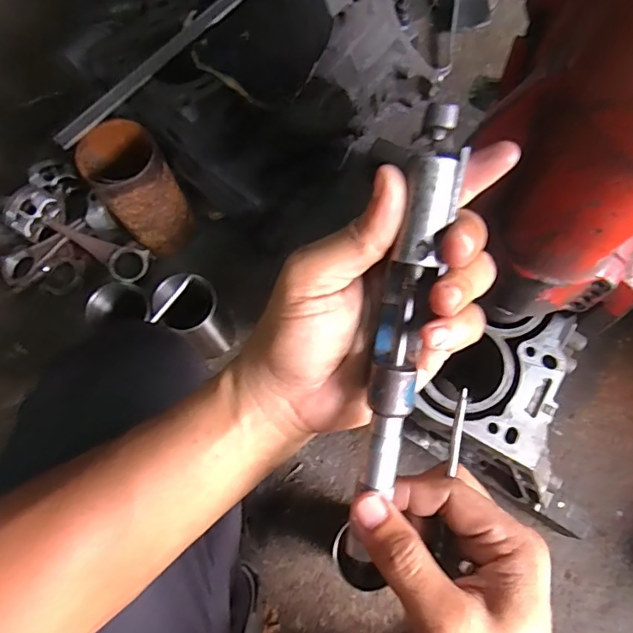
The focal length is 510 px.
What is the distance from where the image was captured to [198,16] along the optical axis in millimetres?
599

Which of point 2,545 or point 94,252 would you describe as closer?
point 2,545

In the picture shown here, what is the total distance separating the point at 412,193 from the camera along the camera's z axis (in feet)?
0.68

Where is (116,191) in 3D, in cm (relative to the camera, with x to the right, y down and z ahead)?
(-24.2, -15.1, 64.1)

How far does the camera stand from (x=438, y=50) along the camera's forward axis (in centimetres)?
91.9

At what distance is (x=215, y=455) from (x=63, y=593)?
0.10 m

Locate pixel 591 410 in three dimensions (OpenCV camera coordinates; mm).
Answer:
(393, 135, 705)

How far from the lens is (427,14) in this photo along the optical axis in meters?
0.94

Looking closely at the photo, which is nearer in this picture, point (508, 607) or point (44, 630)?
point (508, 607)

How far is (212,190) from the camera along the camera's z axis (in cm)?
70.7

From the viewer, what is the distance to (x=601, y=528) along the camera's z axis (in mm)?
659

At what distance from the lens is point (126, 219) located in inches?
28.01

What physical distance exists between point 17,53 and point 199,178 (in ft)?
1.61

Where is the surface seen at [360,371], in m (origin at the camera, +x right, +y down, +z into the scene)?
(0.021, 0.027, 0.244)

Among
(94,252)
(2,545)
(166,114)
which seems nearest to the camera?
(2,545)

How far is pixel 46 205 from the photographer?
776 millimetres

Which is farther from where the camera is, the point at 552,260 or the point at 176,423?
the point at 552,260

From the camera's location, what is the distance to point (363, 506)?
21.9cm

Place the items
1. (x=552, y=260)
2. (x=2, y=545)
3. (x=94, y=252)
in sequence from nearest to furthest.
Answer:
(x=2, y=545), (x=552, y=260), (x=94, y=252)

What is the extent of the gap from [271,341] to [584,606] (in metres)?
0.66

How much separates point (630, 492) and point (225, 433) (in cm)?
65.6

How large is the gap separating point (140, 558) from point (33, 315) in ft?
2.10

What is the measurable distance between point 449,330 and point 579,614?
0.63 m
